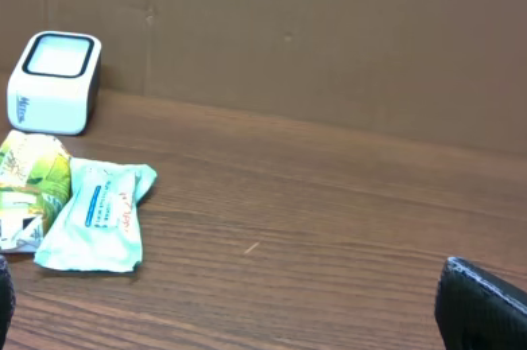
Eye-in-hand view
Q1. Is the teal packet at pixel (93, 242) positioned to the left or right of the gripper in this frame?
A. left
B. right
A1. A

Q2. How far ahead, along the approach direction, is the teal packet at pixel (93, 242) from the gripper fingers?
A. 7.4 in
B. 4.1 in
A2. A

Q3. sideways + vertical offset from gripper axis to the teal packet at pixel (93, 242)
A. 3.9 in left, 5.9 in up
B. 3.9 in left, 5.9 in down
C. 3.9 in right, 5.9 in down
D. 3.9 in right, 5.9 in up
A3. B

